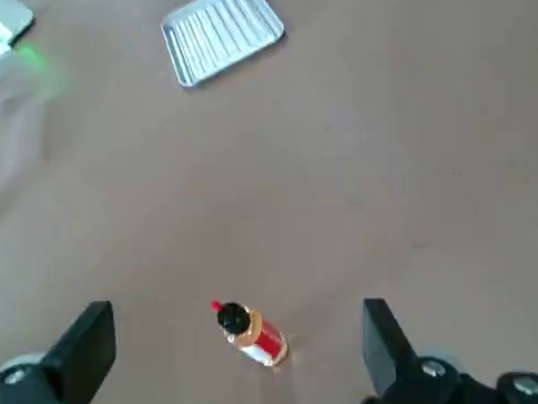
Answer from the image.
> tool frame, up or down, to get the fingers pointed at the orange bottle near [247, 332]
Go down.
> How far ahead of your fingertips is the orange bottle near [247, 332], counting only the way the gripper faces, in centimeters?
18.0 cm or so.
